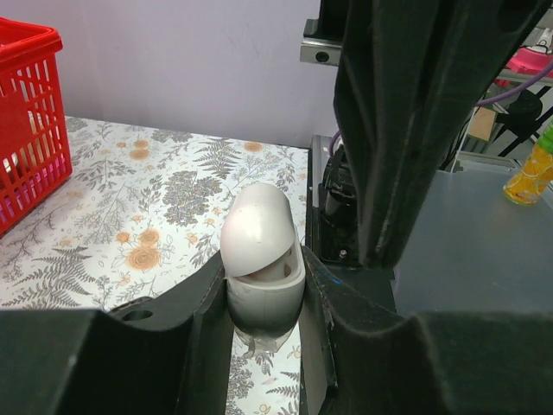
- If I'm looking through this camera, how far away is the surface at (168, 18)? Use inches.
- The camera is 26.1 in from the surface at (168, 18).
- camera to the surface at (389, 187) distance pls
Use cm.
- 10.5 cm.
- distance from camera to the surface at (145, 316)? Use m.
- 0.071 m, roughly.
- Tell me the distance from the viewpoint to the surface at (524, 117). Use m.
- 1.641 m from the camera.
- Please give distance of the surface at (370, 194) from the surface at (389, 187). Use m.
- 0.009 m
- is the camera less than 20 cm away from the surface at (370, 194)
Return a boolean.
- true
